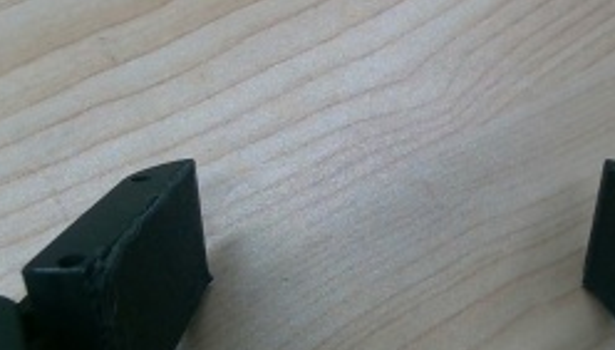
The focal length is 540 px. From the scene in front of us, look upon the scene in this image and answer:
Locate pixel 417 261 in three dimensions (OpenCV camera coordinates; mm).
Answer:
(22, 17, 103)

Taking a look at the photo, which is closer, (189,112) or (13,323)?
(13,323)

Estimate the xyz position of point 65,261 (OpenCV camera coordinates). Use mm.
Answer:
(-28, 10, 65)

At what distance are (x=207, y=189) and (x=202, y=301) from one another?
23 millimetres

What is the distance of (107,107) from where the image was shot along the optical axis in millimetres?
124

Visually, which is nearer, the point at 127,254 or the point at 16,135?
the point at 127,254

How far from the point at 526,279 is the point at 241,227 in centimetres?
5.7

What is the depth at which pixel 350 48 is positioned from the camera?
0.128 m

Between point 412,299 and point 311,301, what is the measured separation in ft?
0.063

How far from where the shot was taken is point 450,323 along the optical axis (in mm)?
97

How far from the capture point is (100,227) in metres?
0.072

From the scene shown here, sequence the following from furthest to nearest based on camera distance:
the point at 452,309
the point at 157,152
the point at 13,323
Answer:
the point at 157,152
the point at 452,309
the point at 13,323

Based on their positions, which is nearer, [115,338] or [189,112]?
[115,338]

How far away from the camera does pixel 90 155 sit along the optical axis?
0.119m

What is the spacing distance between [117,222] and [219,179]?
4.2 cm

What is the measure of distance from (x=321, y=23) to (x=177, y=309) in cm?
7.8

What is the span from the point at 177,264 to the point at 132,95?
5.5 cm

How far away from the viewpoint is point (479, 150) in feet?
0.372

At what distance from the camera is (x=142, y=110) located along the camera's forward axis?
0.123 meters

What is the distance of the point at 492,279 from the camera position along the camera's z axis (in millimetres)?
100

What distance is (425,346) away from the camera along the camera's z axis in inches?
3.74

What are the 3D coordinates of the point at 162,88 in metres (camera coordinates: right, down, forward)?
(-0.032, -0.019, 0.126)

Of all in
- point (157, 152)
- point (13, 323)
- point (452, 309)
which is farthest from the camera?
point (157, 152)
